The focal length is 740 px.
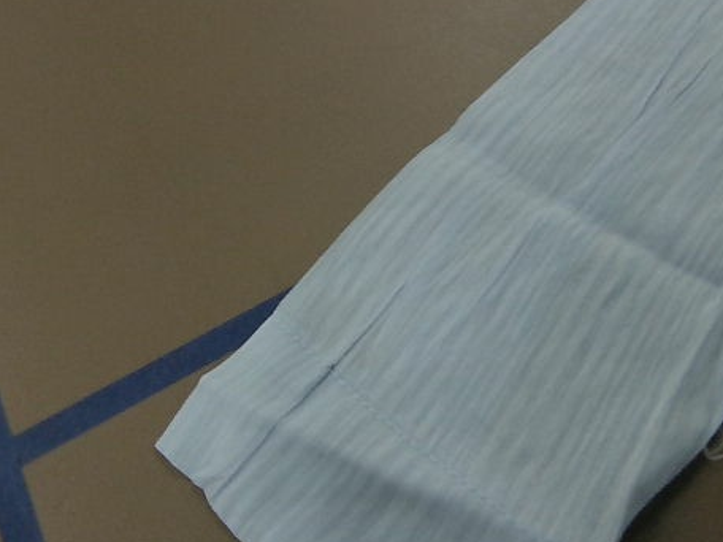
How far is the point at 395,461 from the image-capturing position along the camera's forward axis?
0.20m

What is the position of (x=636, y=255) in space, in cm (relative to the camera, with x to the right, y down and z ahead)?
(8.3, -0.4, 21.7)

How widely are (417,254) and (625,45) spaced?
4.56 inches

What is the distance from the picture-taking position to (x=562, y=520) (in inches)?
7.11

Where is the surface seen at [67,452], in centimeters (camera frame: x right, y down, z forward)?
(-8.1, 5.0, 21.1)

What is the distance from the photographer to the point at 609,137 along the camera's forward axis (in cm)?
24.1

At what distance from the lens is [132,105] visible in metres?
0.28

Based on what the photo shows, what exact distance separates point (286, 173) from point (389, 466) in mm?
107

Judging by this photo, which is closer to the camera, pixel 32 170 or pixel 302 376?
pixel 302 376

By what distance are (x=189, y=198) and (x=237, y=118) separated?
0.04 m

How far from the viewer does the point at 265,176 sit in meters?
0.25

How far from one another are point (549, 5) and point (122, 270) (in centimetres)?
18.4

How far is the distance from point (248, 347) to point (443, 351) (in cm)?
5.7

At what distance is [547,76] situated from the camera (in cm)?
25.9

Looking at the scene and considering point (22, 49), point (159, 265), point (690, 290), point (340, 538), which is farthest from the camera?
point (22, 49)

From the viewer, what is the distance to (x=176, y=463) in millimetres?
205

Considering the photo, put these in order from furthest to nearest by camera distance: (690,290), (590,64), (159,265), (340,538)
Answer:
(590,64)
(159,265)
(690,290)
(340,538)

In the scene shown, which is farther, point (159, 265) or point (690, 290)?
point (159, 265)

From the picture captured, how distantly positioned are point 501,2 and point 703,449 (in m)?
0.18

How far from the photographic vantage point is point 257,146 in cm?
25.8

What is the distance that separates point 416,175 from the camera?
243 millimetres

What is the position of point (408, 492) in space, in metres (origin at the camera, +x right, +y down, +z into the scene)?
(0.012, 0.057, 0.192)

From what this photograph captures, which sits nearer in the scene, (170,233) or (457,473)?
(457,473)
